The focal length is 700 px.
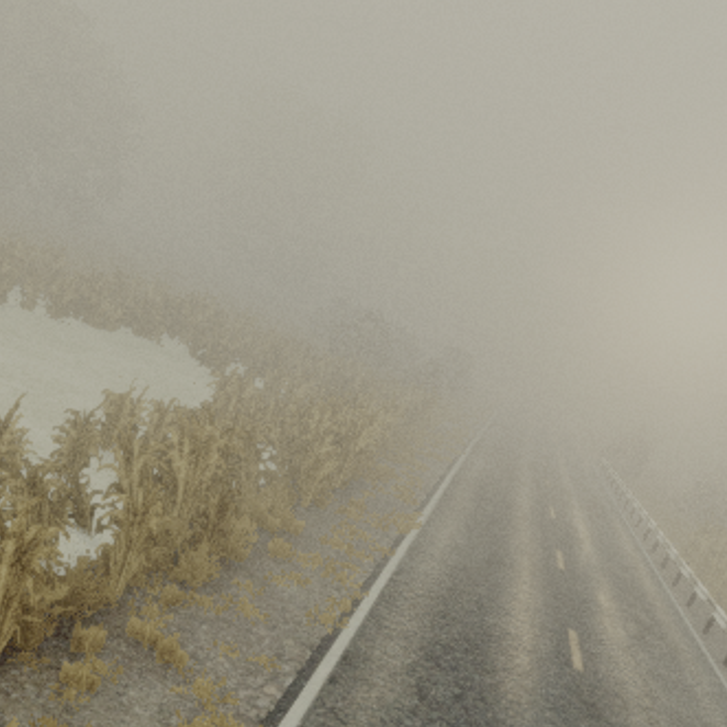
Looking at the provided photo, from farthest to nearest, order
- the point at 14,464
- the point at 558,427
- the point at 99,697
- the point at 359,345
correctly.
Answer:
the point at 558,427 → the point at 359,345 → the point at 14,464 → the point at 99,697

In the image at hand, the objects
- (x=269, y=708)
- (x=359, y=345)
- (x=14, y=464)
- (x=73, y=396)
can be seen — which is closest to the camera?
(x=269, y=708)

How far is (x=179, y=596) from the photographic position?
8.74 meters

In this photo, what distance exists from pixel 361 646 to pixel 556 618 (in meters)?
5.56

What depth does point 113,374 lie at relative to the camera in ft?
73.1

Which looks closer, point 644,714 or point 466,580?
point 644,714

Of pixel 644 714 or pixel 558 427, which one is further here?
pixel 558 427

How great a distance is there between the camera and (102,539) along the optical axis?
11.2m

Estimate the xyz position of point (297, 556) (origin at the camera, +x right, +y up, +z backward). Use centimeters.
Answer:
(-114, -341, -1185)

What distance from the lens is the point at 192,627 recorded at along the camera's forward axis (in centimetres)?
842

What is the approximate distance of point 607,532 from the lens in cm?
2391

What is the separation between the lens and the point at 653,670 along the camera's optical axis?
1236cm

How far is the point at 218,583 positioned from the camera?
9817 millimetres

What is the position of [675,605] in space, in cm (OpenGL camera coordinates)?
(857, -667, -1817)

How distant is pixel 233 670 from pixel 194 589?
1736mm

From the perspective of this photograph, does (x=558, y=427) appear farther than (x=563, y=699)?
Yes

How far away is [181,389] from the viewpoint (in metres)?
23.8
